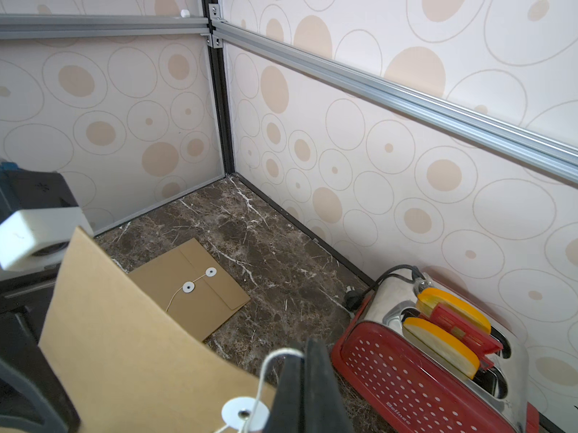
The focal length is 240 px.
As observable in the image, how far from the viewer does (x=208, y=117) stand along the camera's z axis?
31.60 inches

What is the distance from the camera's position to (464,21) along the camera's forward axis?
0.312m

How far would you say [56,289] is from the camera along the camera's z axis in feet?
0.438

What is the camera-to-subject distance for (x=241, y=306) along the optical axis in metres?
0.564

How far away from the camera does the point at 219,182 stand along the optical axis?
2.854 ft

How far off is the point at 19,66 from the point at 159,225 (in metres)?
0.389

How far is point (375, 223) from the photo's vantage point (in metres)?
0.582

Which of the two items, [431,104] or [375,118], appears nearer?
[431,104]

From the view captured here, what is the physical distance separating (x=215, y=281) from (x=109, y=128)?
44.2 centimetres

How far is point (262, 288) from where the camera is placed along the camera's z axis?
1.978 ft

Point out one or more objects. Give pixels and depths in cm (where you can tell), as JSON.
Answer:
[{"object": "red toaster", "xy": [410, 374], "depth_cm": 33.6}, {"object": "thin string", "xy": [262, 380]}]

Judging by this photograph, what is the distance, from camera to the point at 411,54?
0.373 m

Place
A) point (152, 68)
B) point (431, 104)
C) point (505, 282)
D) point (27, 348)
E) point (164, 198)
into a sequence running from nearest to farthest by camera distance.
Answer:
point (27, 348) → point (431, 104) → point (505, 282) → point (152, 68) → point (164, 198)

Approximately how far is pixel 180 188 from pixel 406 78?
29.44 inches

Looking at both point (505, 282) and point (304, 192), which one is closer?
point (505, 282)

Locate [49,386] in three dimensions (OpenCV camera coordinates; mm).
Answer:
(-142, 94, 156)

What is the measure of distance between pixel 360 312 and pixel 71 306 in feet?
1.660

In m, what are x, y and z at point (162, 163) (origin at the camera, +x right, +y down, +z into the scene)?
(-0.384, -0.152, 0.773)
